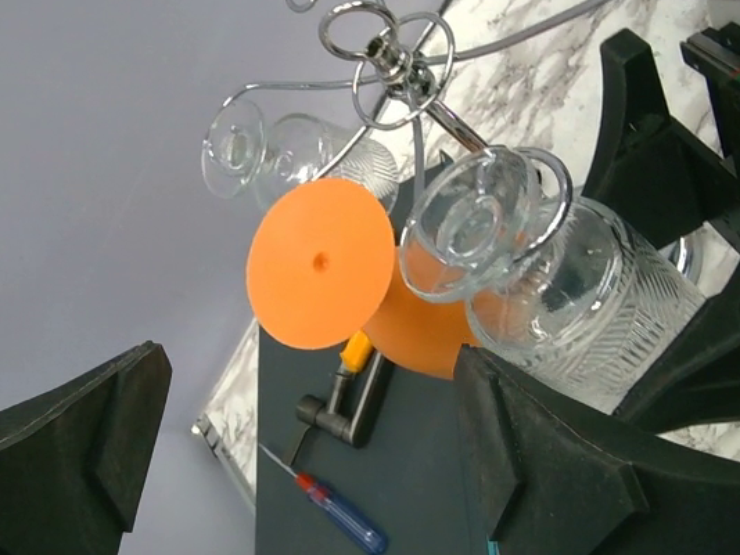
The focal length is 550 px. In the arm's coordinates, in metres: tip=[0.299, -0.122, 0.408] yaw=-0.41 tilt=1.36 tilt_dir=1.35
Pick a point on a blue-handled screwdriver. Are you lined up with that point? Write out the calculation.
Blue-handled screwdriver: pixel (337, 508)
Going straight down, the gripper lands at: (639, 461)
Gap right in the picture ≈ -0.275 m
Gap up in the picture ≈ -0.025 m
Picture right, in the arm's axes = (cos(yaw), sin(yaw)) = (cos(-0.41), sin(-0.41)) = (0.917, -0.399)
Picture up, in the arm's axes = (-sin(yaw), cos(yaw)) = (0.399, 0.917)
Move = gap right * picture right + gap up * picture up = -0.275 * (0.917, -0.399) + (-0.025) * (0.399, 0.917) = (-0.262, 0.087) m
Goal = tip + move = (0.299, -0.122) + (-0.262, 0.087) = (0.037, -0.035) m
Length of the move = sqrt((-0.262)^2 + 0.087^2) = 0.276 m
Lined up (within 0.02 m)? 0.276 >= 0.02, so no
